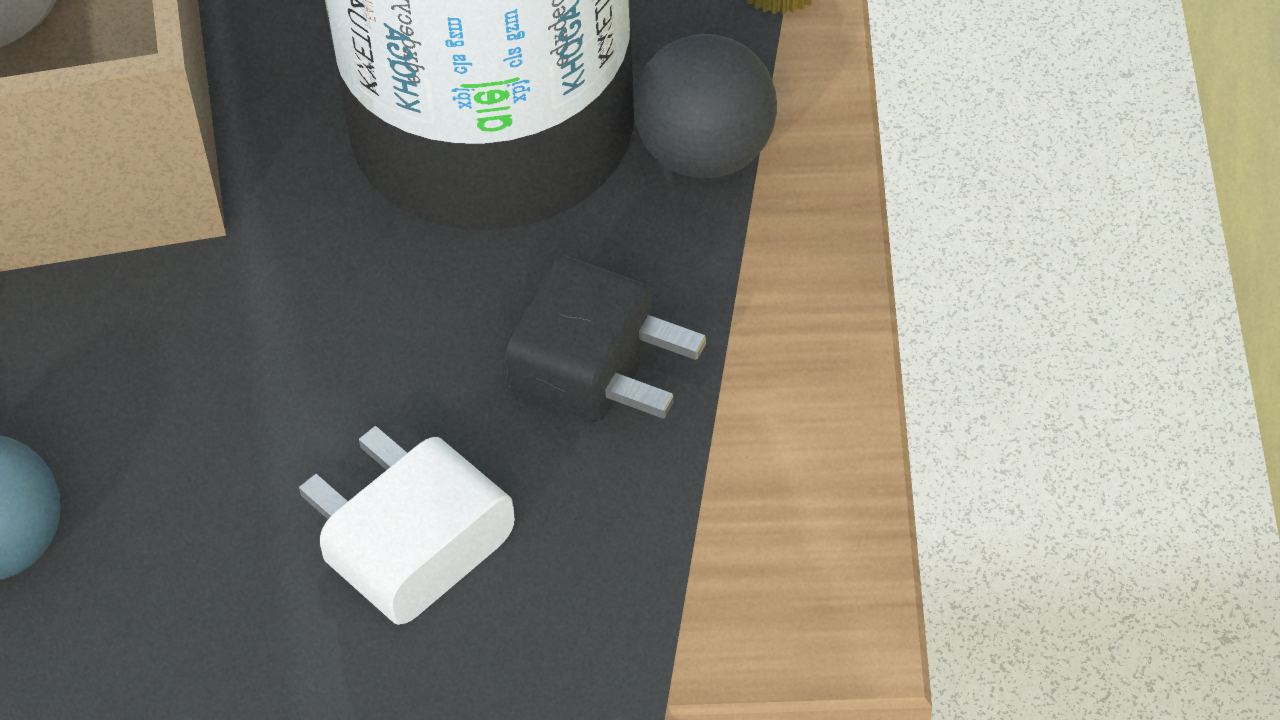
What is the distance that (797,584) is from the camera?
2.455 feet

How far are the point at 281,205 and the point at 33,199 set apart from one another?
0.248ft

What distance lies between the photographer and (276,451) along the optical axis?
0.779 m

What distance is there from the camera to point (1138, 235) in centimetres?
168.2

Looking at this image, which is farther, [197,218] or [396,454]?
[197,218]

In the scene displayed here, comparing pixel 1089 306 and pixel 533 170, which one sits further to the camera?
pixel 1089 306

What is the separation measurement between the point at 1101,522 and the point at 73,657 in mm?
919

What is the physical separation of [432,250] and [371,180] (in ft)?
0.105

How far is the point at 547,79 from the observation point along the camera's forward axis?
777 millimetres

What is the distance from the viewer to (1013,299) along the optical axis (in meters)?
1.656

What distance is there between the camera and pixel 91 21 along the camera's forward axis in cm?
87.3

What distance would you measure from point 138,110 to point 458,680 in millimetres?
185

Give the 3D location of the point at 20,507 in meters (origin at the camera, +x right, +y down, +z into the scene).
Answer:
(-0.164, 0.039, 0.732)

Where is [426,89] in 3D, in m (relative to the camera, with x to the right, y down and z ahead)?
(-0.060, -0.076, 0.774)

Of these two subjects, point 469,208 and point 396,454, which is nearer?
point 396,454

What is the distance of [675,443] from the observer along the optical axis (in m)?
0.776

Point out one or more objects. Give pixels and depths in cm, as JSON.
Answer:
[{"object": "ball", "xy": [705, 106], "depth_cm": 79.9}]

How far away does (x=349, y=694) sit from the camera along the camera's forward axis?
732 millimetres
